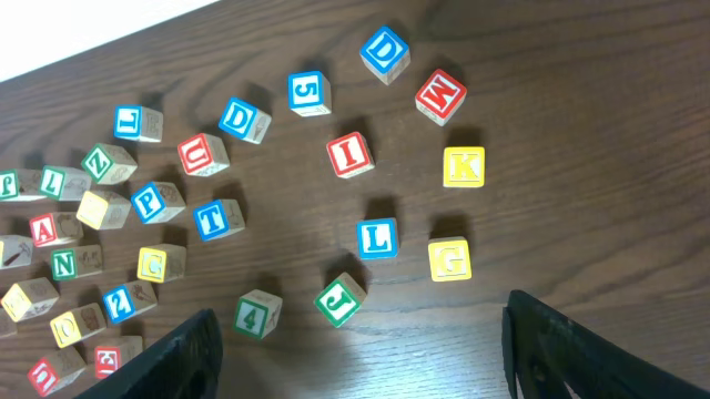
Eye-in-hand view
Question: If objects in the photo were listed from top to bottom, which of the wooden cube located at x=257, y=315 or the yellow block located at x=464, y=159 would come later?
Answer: the wooden cube

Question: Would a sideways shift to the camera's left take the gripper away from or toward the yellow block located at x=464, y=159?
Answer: away from

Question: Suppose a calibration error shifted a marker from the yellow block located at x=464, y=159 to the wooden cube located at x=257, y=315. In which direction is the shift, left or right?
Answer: left

